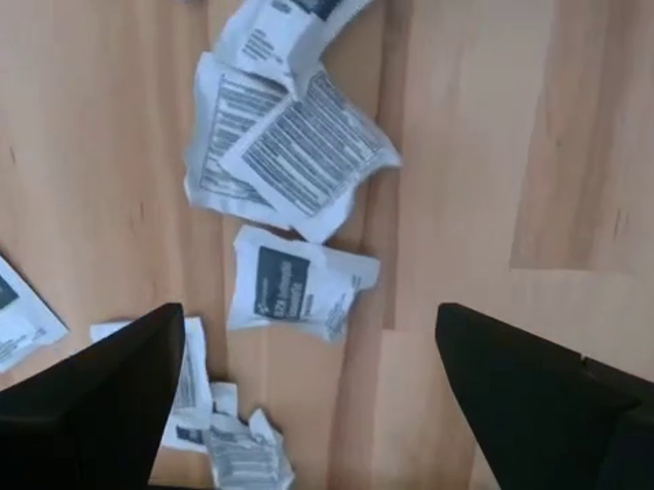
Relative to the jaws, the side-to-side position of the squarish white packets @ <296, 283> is 2 millimetres to the left.
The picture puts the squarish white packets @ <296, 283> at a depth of 178 millimetres.
